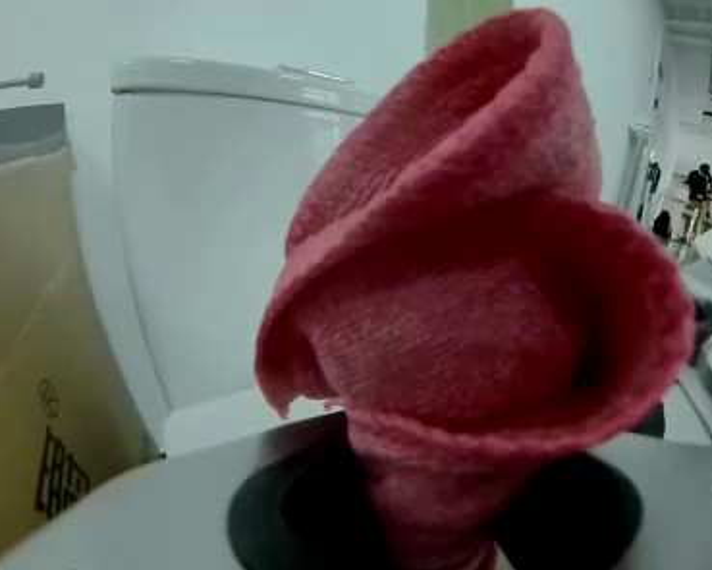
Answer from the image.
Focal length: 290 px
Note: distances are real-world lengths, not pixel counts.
Input: How far is point (614, 39) away from point (157, 300)?
Output: about 80.4 inches
Input: Locate a white toilet cistern with one point. If it isn't there, say none.
Output: (217, 215)
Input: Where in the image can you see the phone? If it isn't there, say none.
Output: none
